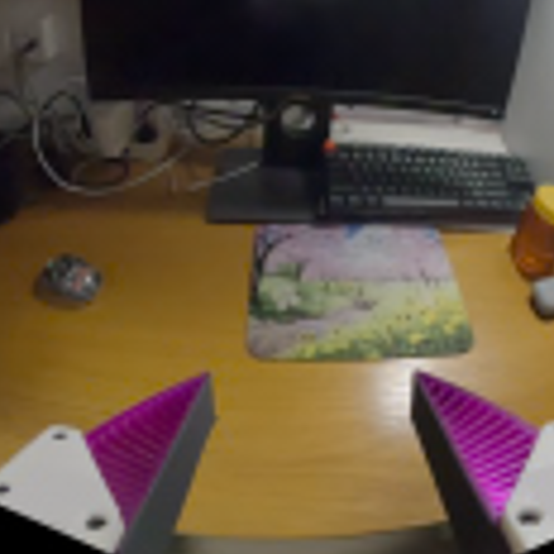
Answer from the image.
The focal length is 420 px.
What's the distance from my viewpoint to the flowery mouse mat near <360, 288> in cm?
51.6
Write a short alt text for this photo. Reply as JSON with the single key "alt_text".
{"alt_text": "A gripper with purple-lined fingers reaching over a wooden desk with computer equipment on it"}
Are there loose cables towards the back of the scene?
Yes, on the left.
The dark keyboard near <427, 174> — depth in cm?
58.3
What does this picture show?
It shows a wooden desk seen from above a two-fingered gripper, with a monitor, a keyboard, a floral mat, a mouse-like object and an orange container with a yellow lid.
